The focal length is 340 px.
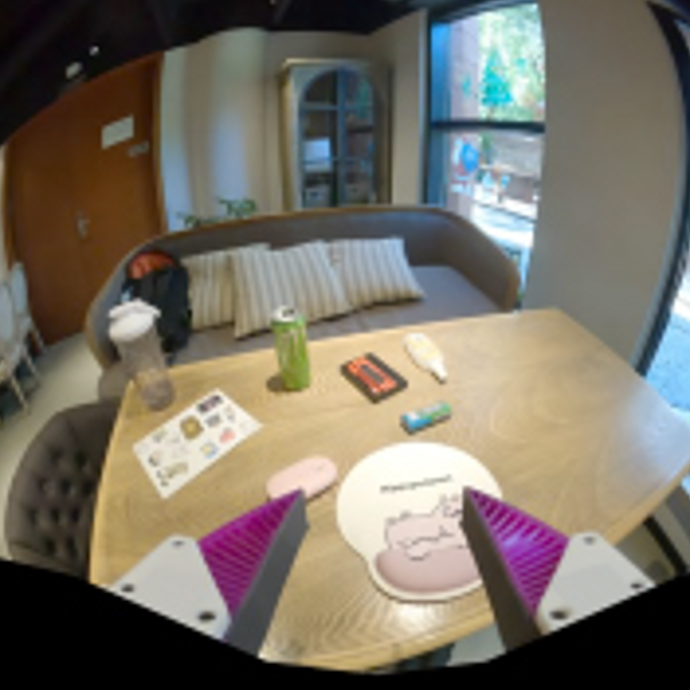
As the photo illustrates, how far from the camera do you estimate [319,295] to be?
4.439ft

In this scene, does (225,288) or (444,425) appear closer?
(444,425)

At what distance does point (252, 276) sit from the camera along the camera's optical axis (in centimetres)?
135.5

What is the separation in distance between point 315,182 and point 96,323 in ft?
6.63

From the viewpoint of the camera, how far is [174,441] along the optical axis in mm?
535

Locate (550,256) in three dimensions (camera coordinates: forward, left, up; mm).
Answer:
(1275, -890, 403)

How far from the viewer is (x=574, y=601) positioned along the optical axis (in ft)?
0.17

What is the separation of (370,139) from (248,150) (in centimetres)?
102.2

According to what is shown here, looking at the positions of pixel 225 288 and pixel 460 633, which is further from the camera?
pixel 225 288

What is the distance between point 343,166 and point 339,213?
1.23 metres

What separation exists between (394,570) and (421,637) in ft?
0.31

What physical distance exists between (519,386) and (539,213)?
1.09 metres

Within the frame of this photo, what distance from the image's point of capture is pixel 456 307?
52.31 inches

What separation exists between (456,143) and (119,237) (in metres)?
2.93

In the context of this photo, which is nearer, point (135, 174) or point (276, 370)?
point (276, 370)

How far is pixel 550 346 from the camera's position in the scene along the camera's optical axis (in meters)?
0.71

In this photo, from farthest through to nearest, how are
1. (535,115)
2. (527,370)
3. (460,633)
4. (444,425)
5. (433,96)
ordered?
(433,96), (535,115), (527,370), (444,425), (460,633)

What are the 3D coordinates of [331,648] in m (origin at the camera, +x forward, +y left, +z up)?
(0.259, 0.026, -0.327)

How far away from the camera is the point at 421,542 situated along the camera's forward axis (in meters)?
0.36

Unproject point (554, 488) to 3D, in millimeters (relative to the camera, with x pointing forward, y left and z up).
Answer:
(404, -306, -210)

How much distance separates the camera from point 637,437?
449mm

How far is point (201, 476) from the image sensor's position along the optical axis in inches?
18.62

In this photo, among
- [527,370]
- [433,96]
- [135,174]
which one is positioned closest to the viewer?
[527,370]
